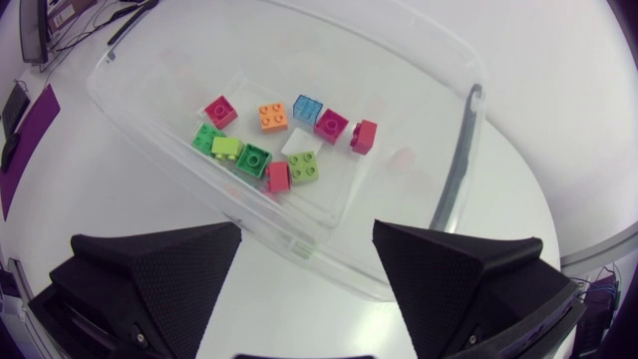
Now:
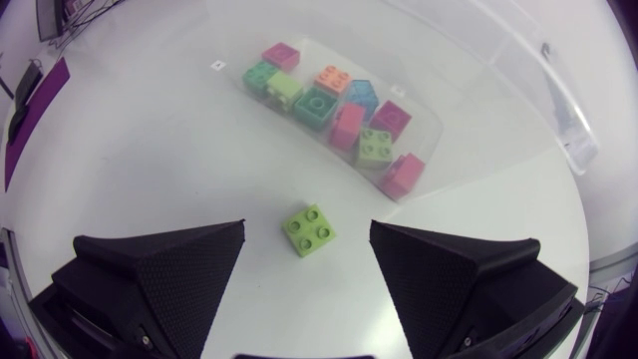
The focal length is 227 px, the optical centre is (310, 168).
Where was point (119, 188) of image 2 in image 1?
[130, 225]
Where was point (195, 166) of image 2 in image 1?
[195, 206]
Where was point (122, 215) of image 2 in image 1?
hidden
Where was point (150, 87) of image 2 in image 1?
[144, 131]
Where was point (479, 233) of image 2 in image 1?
hidden
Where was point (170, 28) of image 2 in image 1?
[155, 67]
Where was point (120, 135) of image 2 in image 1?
[123, 177]
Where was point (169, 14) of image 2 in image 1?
[153, 49]
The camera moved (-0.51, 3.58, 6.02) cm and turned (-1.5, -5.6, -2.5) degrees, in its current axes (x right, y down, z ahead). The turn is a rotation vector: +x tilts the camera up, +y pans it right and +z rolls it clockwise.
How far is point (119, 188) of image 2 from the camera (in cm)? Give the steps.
Match in image 1: (130, 225)
Lens distortion: too large to triangulate
Depth ≈ 18.1 cm
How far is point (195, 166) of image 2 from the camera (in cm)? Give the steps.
Match in image 1: (195, 206)
Lens distortion: too large to triangulate
Depth ≈ 20.0 cm
